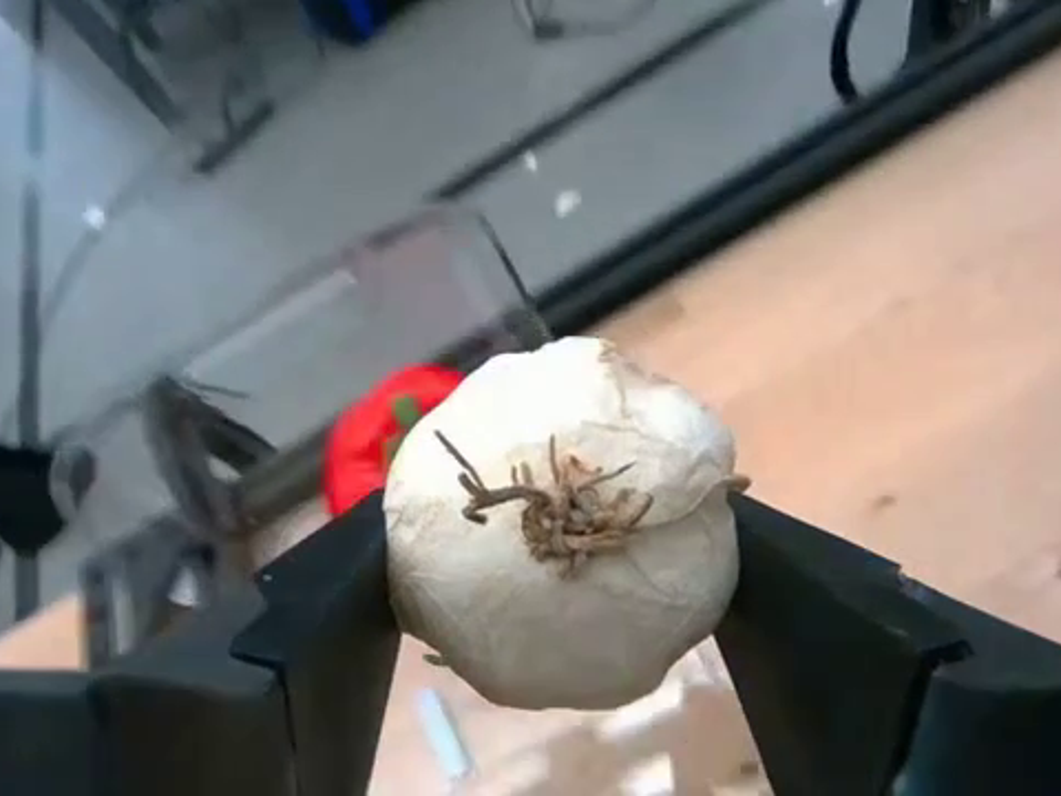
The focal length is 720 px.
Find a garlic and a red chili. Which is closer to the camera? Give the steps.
Garlic: pixel (566, 564), depth ≈ 8.4 cm
Red chili: pixel (370, 430), depth ≈ 23.2 cm
Depths: 8.4 < 23.2
Closer to the camera: garlic
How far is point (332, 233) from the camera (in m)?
1.775
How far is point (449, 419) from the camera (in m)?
0.094
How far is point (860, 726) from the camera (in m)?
0.066
